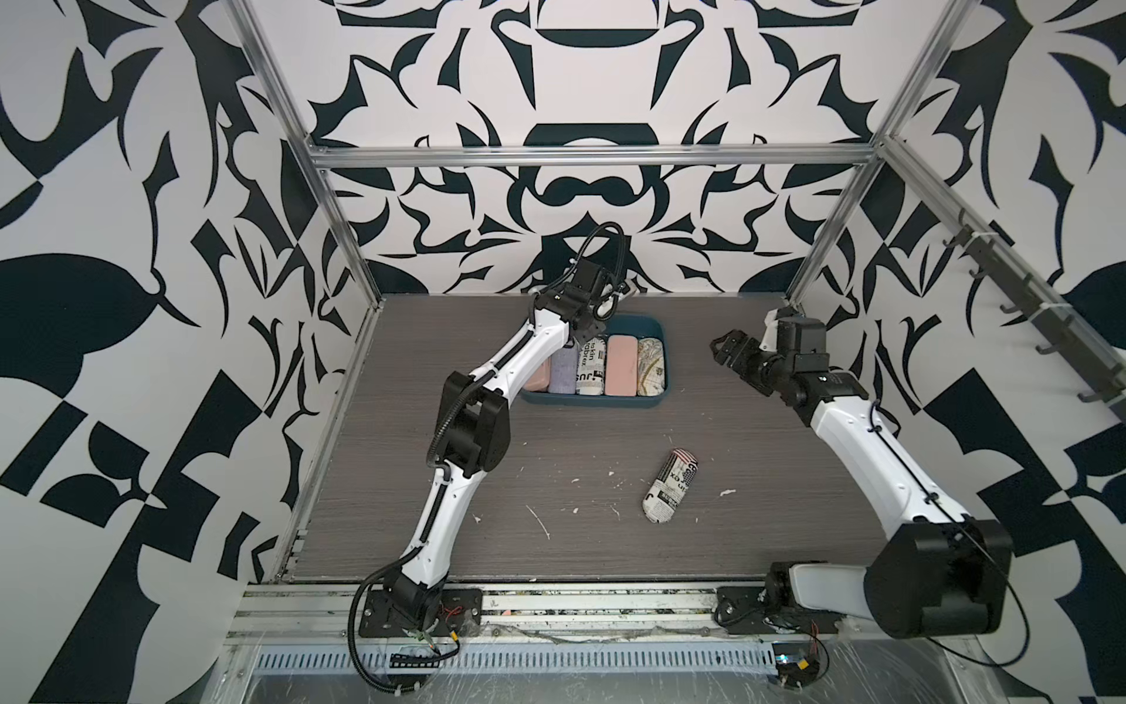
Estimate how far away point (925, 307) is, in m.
0.833
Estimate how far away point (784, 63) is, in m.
0.825
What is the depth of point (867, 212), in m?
1.005
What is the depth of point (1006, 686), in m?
0.697
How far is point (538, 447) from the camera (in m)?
0.955
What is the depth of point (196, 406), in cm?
68.0
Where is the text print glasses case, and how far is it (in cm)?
(590, 373), 98.4 cm
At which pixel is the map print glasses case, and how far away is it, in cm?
(651, 355), 101.5 cm
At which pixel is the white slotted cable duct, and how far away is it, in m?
(563, 658), 0.718 m
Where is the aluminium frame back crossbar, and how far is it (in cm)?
(318, 155), 93.1 cm
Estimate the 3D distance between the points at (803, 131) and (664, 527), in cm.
86.8
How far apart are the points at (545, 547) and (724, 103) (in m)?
0.927
